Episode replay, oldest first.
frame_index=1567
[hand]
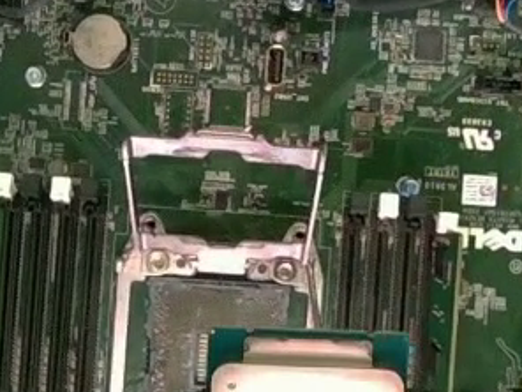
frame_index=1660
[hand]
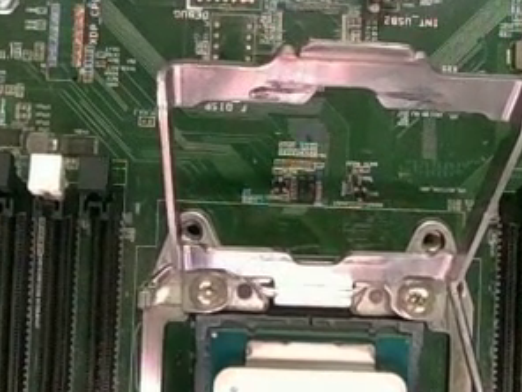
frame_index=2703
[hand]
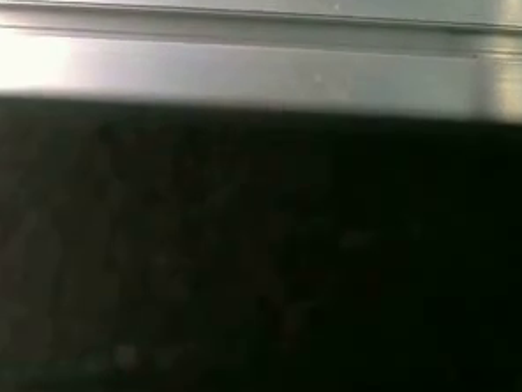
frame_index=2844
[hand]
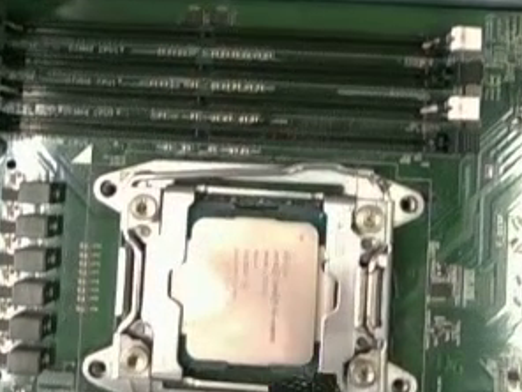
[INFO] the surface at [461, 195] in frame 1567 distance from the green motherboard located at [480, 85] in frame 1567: 4.2 cm.
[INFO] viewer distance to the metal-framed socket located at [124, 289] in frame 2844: 21.6 cm.
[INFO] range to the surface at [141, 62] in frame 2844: 21.9 cm.
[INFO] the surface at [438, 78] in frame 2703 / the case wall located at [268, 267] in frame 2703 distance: 9.1 cm.
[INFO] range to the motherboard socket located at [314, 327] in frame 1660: 15.9 cm.
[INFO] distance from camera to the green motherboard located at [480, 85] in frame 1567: 25.9 cm.
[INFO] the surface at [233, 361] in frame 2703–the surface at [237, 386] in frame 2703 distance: 0.5 cm.
